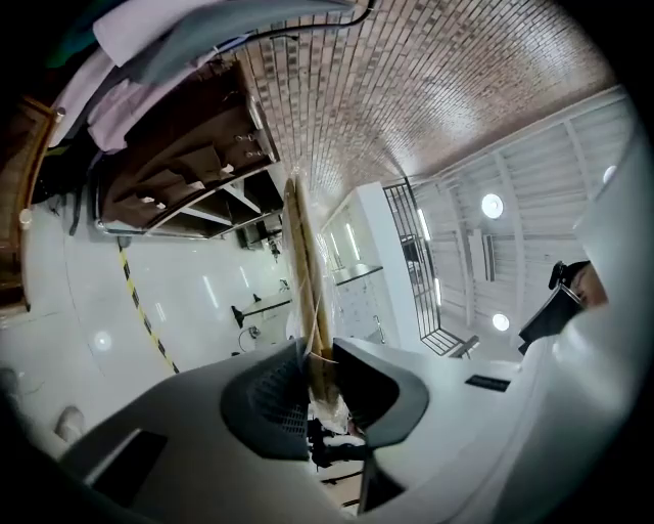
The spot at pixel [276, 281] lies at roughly 153.5in from the camera.
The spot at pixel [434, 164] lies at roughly 109.8in from the camera.
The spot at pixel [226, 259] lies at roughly 73.2in from the camera.
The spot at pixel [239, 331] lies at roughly 61.4in from the camera.
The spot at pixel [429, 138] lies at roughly 62.1in from the camera.
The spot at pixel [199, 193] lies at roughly 23.0in from the camera.
